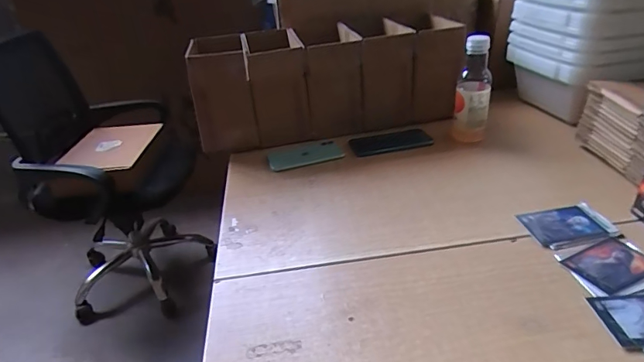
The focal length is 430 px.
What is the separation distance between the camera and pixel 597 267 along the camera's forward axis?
53.1 cm

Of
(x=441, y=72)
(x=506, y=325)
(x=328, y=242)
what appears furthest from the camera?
(x=441, y=72)

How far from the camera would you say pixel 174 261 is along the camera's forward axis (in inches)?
66.80

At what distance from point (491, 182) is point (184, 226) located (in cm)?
151.5

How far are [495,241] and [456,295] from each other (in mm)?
122

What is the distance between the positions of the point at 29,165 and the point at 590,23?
140.1cm

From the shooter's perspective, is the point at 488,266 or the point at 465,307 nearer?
the point at 465,307

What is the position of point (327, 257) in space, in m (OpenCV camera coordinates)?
(0.007, 0.106, 0.596)

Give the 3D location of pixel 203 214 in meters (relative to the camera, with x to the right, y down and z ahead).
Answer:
(-0.517, 0.147, 1.901)

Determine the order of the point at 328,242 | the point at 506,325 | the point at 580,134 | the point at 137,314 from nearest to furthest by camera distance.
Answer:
the point at 506,325, the point at 328,242, the point at 580,134, the point at 137,314

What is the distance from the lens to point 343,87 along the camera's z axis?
87.4 centimetres

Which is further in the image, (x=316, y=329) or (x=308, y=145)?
(x=308, y=145)

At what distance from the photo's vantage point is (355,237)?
0.623 metres

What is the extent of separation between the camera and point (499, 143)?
84.8 centimetres

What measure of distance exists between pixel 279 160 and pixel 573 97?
578 millimetres

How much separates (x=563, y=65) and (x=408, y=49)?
294 millimetres

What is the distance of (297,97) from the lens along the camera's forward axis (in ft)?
2.824

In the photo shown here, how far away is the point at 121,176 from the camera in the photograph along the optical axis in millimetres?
1263

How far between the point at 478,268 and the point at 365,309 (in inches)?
6.26

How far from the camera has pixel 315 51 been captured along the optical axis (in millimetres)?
826

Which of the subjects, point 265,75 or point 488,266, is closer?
point 488,266

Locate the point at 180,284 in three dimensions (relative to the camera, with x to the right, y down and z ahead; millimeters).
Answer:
(-547, 400, 1680)

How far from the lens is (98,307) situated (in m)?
1.559
